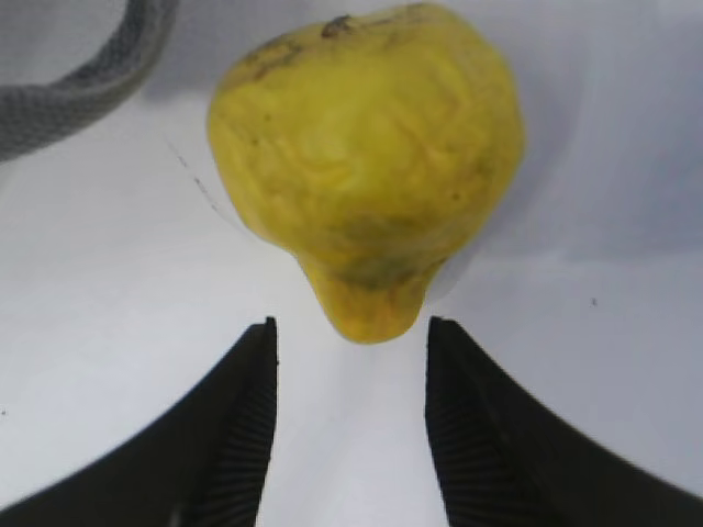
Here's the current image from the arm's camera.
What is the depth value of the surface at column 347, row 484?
180 millimeters

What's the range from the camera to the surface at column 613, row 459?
70 millimeters

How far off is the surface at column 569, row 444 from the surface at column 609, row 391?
111 millimeters

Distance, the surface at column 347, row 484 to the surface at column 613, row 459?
127 millimeters

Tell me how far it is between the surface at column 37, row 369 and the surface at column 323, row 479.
104 millimeters

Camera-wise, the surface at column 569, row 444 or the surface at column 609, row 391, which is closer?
the surface at column 569, row 444

